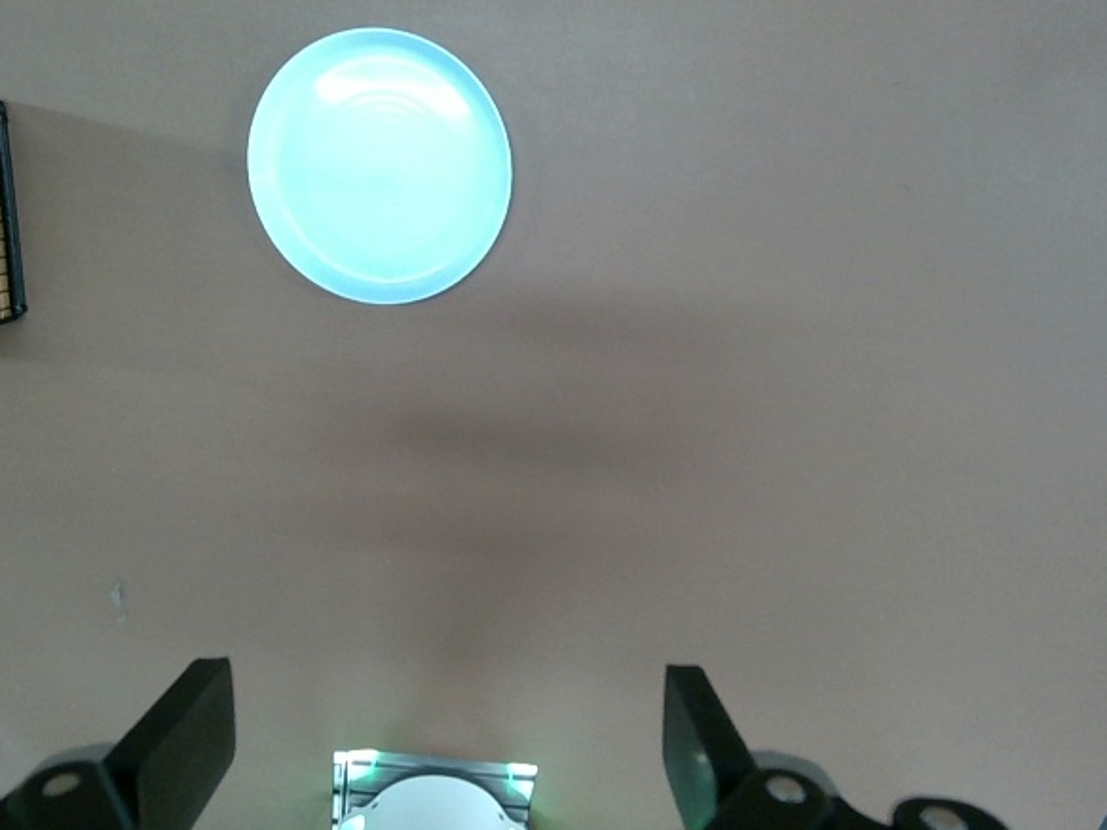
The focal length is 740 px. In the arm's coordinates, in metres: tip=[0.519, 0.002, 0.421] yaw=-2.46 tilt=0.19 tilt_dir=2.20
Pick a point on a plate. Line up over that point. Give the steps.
Plate: pixel (378, 156)
Going straight down, the gripper lands at: (489, 326)
Gap right in the image ≈ -0.077 m
Gap up in the image ≈ 0.126 m
Image right, in the arm's axes = (cos(yaw), sin(yaw)) = (cos(-2.46), sin(-2.46)) = (-0.777, -0.630)
Image up, in the arm's axes = (-sin(yaw), cos(yaw)) = (0.630, -0.777)
Move = gap right × image right + gap up × image up = -0.077 × (-0.777, -0.630) + 0.126 × (0.630, -0.777) = (0.139, -0.049) m
Goal = tip + move = (0.519, 0.002) + (0.139, -0.049) = (0.658, -0.047) m
Distance to move = √(0.139² + (-0.049)²) = 0.147 m
Already lined up (within 0.02 m)? 0.147 ≥ 0.02, so no
